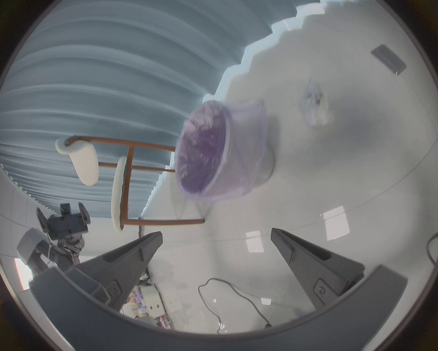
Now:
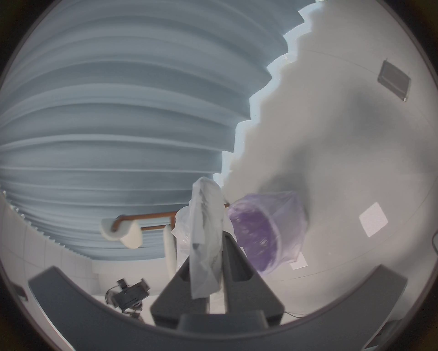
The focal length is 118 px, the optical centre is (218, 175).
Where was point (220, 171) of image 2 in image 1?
hidden
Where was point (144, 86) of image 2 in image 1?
out of view
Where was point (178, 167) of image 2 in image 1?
[153, 97]
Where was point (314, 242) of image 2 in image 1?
[283, 192]
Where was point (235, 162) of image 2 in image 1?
hidden
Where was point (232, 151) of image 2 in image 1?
[213, 93]
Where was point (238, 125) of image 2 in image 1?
[227, 70]
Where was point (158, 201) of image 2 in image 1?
[124, 138]
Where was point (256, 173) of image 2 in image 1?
hidden
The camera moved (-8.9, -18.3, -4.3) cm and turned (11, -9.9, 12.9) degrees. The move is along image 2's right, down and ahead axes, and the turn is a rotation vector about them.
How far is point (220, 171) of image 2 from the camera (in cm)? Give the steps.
Same point in image 1: hidden, so can't triangulate
Estimated depth ≈ 82.8 cm
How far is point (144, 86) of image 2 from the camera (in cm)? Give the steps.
Same point in image 1: out of view, so can't triangulate
Estimated depth ≈ 31.4 cm
